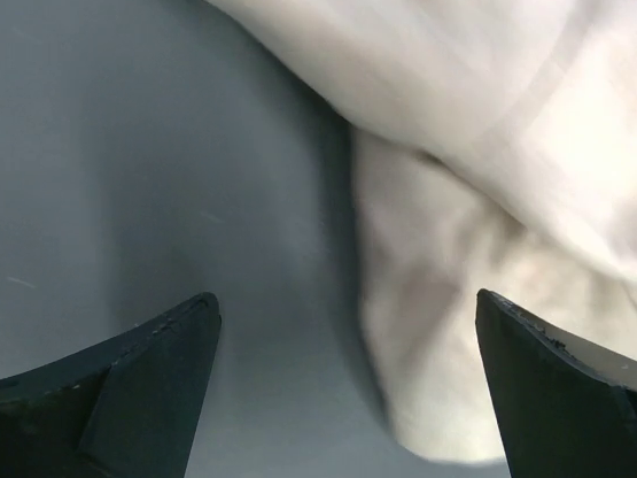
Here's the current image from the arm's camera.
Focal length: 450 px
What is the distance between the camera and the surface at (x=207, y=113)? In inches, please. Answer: 5.9 inches
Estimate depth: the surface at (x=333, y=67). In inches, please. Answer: 5.7 inches
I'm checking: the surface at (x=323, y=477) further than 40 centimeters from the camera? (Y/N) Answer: N
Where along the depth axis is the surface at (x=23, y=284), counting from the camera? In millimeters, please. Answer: 133 millimeters
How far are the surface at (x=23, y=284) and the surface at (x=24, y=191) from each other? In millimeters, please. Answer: 27 millimeters
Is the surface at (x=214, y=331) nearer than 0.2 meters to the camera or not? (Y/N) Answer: Y
